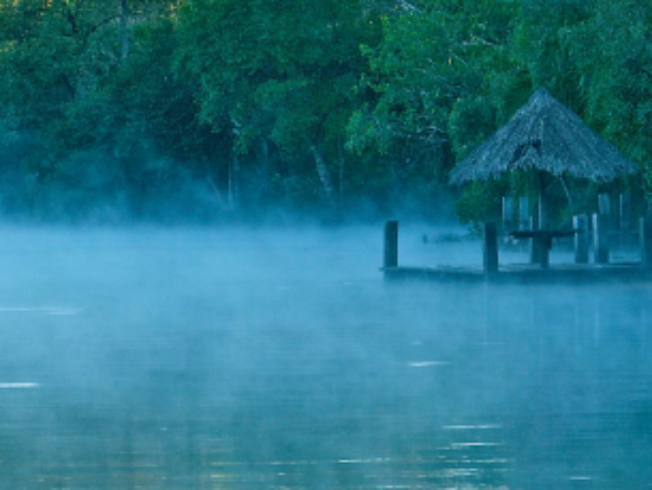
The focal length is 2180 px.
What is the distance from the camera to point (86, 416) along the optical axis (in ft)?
52.4

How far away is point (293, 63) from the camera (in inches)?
2116

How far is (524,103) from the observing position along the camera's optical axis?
38.0m

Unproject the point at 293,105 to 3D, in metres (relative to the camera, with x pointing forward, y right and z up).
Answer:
(53.83, -0.79, 3.43)

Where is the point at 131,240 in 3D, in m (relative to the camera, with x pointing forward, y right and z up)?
(52.09, -4.64, 0.10)

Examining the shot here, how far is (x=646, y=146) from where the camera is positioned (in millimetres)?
33536

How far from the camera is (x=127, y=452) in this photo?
1386 cm

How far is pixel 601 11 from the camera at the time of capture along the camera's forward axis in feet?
115

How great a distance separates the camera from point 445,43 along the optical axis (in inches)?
1843

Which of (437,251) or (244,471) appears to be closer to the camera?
(244,471)

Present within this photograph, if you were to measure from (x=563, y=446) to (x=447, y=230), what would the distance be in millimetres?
37105

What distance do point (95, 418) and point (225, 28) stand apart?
3862 cm

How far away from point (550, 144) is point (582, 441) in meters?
19.9

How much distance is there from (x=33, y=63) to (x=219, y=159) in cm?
607

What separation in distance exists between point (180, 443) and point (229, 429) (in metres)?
0.87

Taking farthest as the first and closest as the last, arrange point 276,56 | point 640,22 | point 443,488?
point 276,56 → point 640,22 → point 443,488

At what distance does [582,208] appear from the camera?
40.4 meters

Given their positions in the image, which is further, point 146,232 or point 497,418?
point 146,232

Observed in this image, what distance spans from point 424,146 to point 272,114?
4.76 m

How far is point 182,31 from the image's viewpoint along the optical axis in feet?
181

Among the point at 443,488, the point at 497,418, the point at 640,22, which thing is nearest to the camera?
the point at 443,488

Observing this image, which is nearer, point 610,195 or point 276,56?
point 610,195

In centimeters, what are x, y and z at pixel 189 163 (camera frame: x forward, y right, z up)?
(5846, -367, 218)
